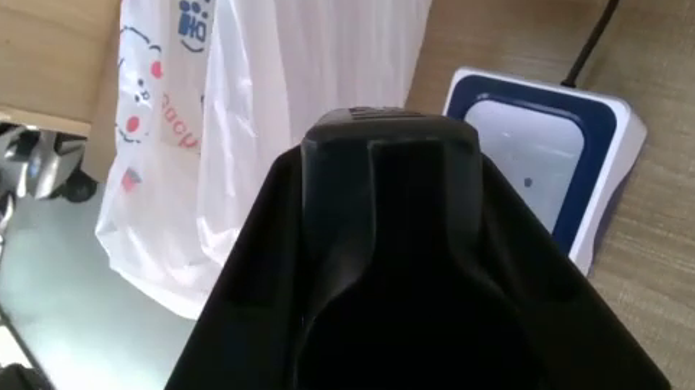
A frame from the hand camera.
Input: How far does point (101, 363) lie from the point of view of this shot, in millimeters? No need to be exact. Answer in JSON.
Output: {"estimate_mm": 1941}
Input: I'd like the distance from the camera to point (221, 312). (in millimeters) No need to be exact. Answer in JSON.
Output: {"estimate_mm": 80}
Input: Estimate the distance from the camera to point (20, 7). (in millimeters) No need to be exact. Answer in JSON.
Output: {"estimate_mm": 558}
Input: What is the direct line distance between point (20, 7) and point (282, 129), in millimeters? No need to be exact. Answer in JSON.
Output: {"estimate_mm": 533}
Input: Give the depth of point (561, 39) relative to the camera. (in millimeters) No need to be exact. Answer in JSON.
Output: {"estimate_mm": 303}
Input: Which one is farther, camera-wise: point (632, 386) or point (467, 36)? Answer in JSON.
Output: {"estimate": "point (467, 36)"}
